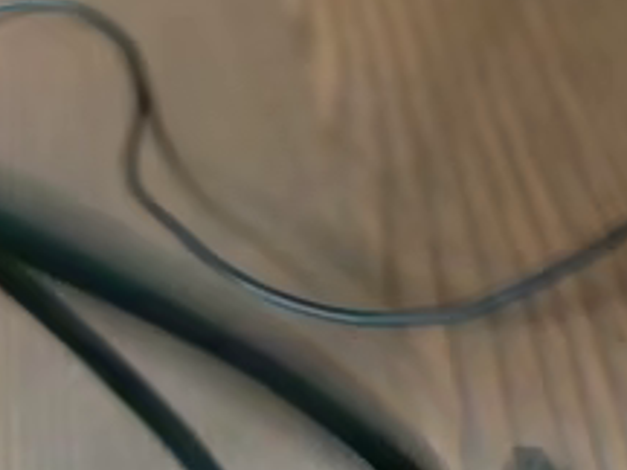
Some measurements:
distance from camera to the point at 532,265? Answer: Around 31.3 cm.
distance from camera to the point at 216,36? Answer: Around 42.8 cm.
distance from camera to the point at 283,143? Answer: Around 38.6 cm.
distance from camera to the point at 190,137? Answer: Around 41.2 cm.
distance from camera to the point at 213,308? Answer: Around 37.0 cm.
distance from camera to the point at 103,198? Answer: Around 42.2 cm.
